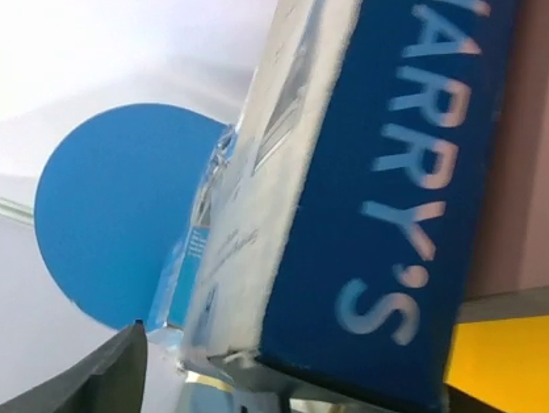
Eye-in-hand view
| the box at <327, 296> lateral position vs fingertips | Right 0.014 meters |
